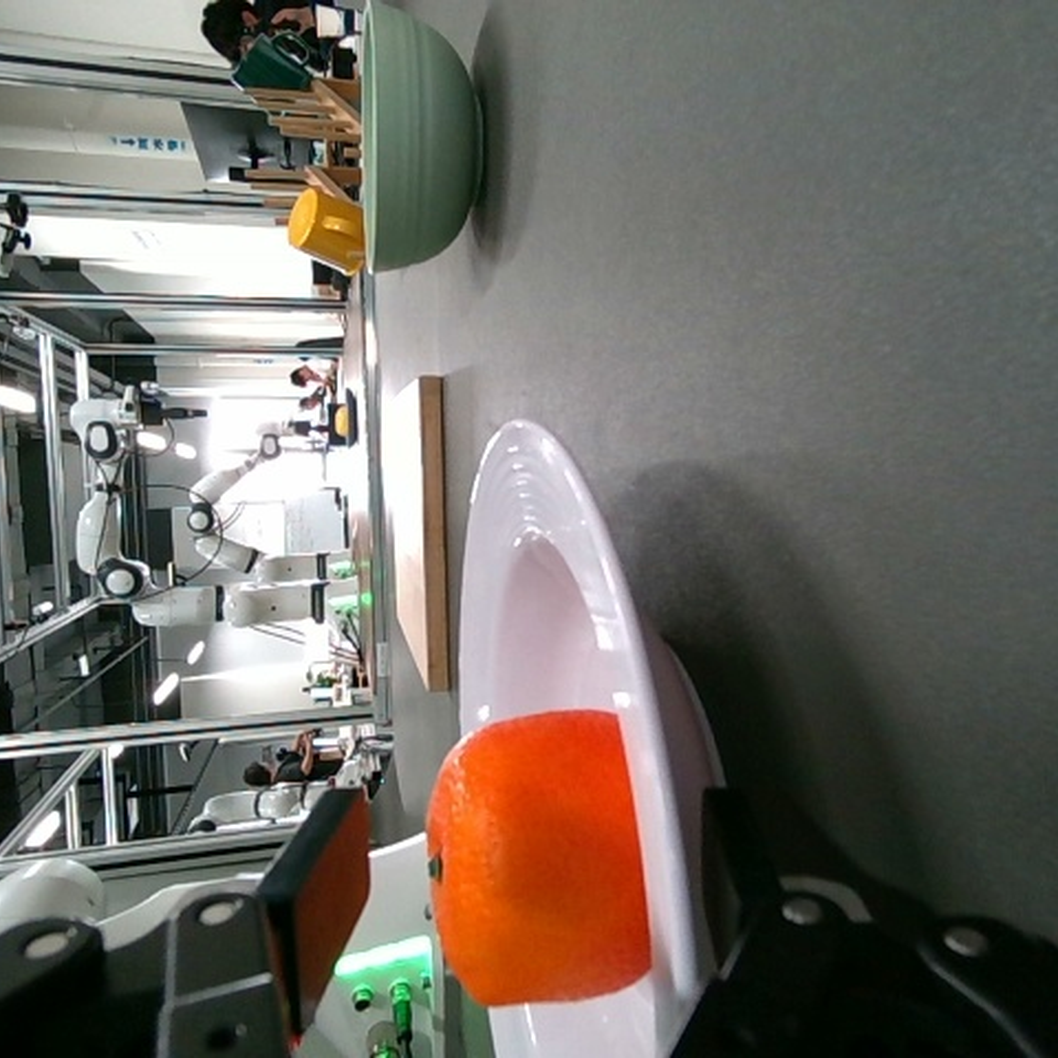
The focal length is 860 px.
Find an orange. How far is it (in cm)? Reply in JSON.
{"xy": [532, 825], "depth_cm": 16.9}
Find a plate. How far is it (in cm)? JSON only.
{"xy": [556, 638], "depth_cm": 26.6}
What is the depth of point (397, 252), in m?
0.443
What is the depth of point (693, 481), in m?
0.203
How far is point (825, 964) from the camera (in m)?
0.100
